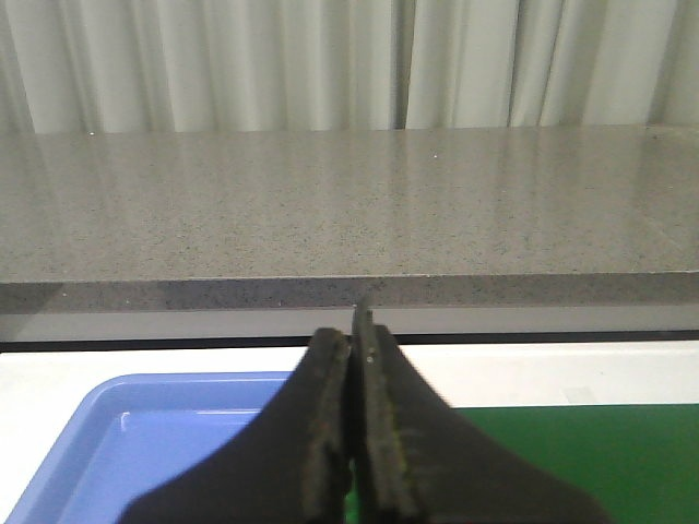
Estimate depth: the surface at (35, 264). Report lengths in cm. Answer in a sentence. That's 62.5 cm.
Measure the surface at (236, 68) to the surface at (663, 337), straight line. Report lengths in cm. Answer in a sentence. The distance is about 92.6 cm.
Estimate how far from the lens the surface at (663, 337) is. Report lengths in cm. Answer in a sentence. The camera is 63.3 cm from the surface at (663, 337).
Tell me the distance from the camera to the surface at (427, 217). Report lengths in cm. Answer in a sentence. The depth is 74.2 cm.
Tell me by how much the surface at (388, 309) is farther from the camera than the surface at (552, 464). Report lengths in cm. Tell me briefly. Around 22.2 cm, I think.
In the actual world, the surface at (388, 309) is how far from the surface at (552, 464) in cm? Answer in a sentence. It's about 25.8 cm.
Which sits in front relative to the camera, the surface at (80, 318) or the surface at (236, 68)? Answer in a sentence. That would be the surface at (80, 318).
